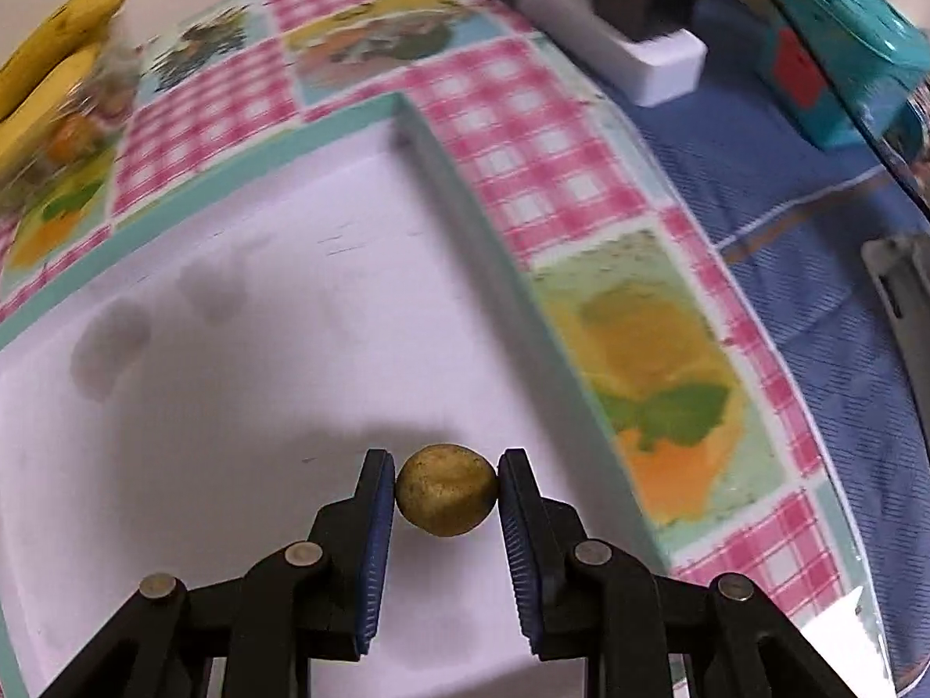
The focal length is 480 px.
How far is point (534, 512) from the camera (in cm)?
8.9
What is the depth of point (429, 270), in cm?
17.8
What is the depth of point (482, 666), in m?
0.128
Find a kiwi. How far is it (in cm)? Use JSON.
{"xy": [444, 486], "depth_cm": 11.3}
